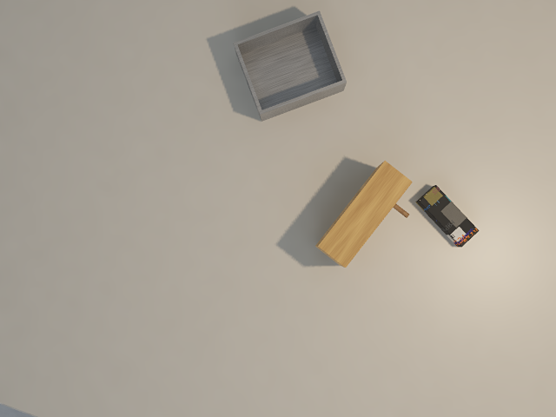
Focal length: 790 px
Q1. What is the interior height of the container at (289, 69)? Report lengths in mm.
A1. 39 millimetres.

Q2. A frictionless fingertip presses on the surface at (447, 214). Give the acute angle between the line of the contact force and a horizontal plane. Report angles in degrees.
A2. 90°.

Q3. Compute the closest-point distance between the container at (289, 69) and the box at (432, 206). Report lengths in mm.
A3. 129 millimetres.

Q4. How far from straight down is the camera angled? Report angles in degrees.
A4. 3°.

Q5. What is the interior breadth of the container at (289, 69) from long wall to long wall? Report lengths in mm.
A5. 67 millimetres.

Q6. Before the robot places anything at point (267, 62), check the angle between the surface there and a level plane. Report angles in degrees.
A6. 0°.

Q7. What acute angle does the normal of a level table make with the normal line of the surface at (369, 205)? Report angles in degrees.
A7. 0°.

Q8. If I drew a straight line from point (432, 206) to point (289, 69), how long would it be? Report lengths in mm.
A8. 194 millimetres.

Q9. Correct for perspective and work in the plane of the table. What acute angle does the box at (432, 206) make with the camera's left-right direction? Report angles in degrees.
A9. 47°.

